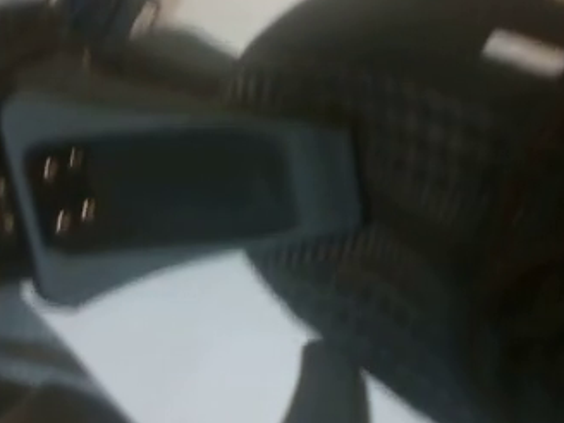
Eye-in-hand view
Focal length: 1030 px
If I'm looking through this camera, how far away is the spot at pixel (380, 301) in cm? Round it. 18
What's the distance to the spot at pixel (136, 217) from the camera position in cm? Round it. 21
Give the 3D distance separating the spot at pixel (162, 361) and the spot at pixel (222, 131). (in cm) Round it. 56
What's the range from the camera to the spot at pixel (162, 361) in cm? Round it. 73
How far from the spot at pixel (128, 360) is the spot at pixel (136, 217) in cm? Round it. 58
please estimate depth for the spot at pixel (128, 360)
(in cm) Round it. 77
